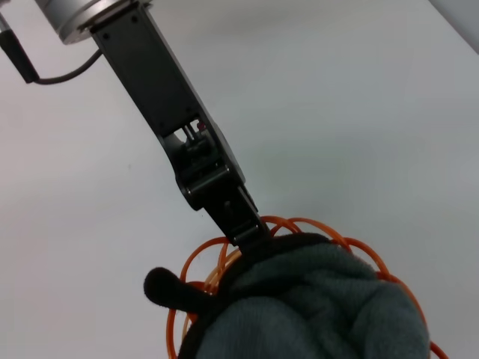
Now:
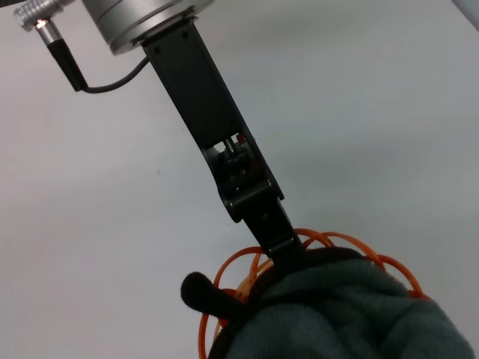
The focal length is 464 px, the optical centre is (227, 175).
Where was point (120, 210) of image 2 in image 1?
[89, 208]
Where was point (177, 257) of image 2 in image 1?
[149, 254]
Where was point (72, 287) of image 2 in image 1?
[41, 289]
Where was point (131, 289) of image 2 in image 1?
[102, 287]
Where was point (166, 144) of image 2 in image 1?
[134, 140]
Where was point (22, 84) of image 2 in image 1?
out of view
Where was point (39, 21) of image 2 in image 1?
out of view
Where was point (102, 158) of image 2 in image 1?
[68, 157]
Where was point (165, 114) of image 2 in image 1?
[132, 109]
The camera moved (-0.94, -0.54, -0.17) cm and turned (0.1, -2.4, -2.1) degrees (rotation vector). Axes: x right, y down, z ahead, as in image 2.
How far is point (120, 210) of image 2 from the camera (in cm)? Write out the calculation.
Same point in image 1: (89, 208)
Lens distortion: small
With the camera's turn undone = (89, 208) rotated by (-0.1, 2.4, 2.1) degrees = (109, 204)
Parallax in x = 109 − 120 = -11 px
Pixels from centre = 109 − 227 = -118 px
Depth = (focal length × move right − pixels from centre × move ahead) ÷ parallax = (464 × (-0.94) − (-118) × (-0.17)) ÷ (-11) = (-436.16 − 20.06) ÷ (-11) = -456.22 ÷ (-11) = 41.5 cm
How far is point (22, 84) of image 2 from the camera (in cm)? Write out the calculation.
Same point in image 1: out of view, so can't triangulate
Depth by eye ≈ 46.8 cm
